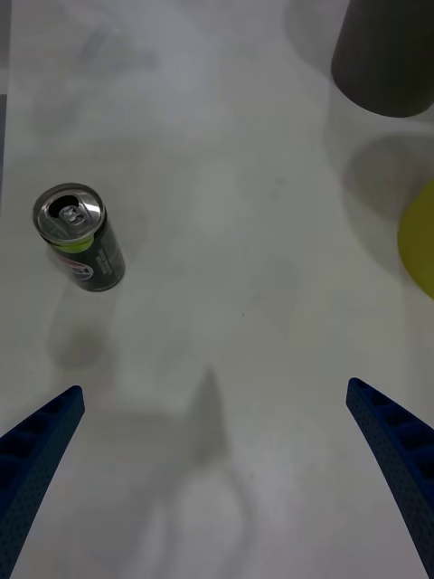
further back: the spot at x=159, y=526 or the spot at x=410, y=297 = spot at x=410, y=297
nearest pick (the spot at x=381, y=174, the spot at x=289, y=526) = spot at x=289, y=526
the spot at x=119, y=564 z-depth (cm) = 26.6
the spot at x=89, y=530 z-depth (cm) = 27.2
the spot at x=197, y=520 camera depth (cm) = 28.1
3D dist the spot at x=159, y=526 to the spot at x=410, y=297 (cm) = 32.6
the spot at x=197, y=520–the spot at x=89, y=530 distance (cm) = 8.4
